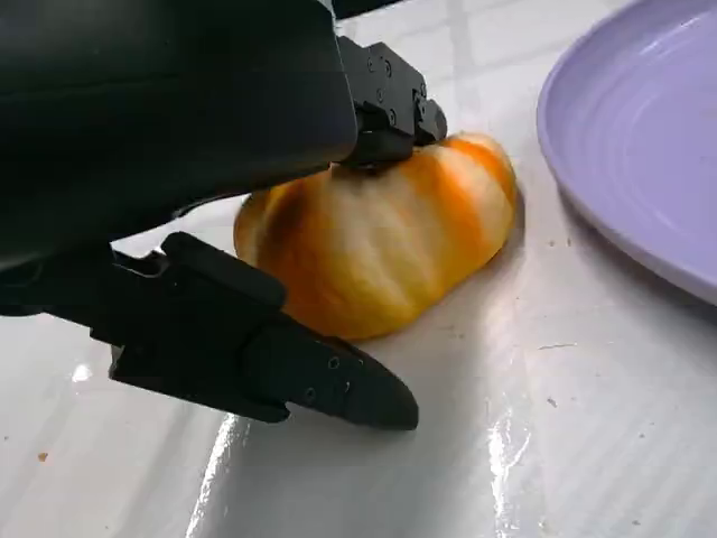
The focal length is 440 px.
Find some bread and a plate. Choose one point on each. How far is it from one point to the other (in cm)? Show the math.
Bread: at (381, 241), depth ≈ 13.6 cm
Plate: at (639, 146), depth ≈ 16.1 cm
Offset in the image plane ≈ 10.3 cm
Depth offset = 16.1 − 13.6 = 2.5 cm
Total distance = √(offset in the image plane² + depth offset²) = √(10.3² + 2.5²) = 10.6 cm
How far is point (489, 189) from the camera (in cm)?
14.5
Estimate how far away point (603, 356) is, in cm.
12.3
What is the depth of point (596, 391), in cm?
11.7
